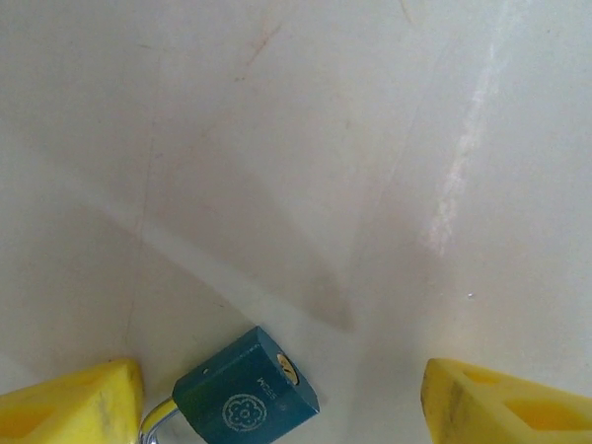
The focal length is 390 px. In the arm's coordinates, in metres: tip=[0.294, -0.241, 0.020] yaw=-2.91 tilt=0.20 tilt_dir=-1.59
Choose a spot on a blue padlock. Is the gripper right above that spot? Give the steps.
Blue padlock: at (245, 409)
Spot straight below the gripper: (283, 380)
Error right in the picture ~ -0.008 m
Error up in the picture ~ -0.001 m
Picture right, in the arm's axes = (cos(yaw), sin(yaw)) = (cos(-2.91), sin(-2.91)) = (-0.973, -0.230)
Picture up, in the arm's axes = (-sin(yaw), cos(yaw)) = (0.230, -0.973)
Move = error right * picture right + error up * picture up = -0.008 * (-0.973, -0.230) + (-0.001) * (0.230, -0.973) = (0.008, 0.003) m
Target = tip + move = (0.294, -0.241) + (0.008, 0.003) = (0.302, -0.238) m
Length of the move = sqrt(0.008**2 + 0.003**2) = 0.009 m
Lined up (within 0.02 m)? 0.009 < 0.02, so yes
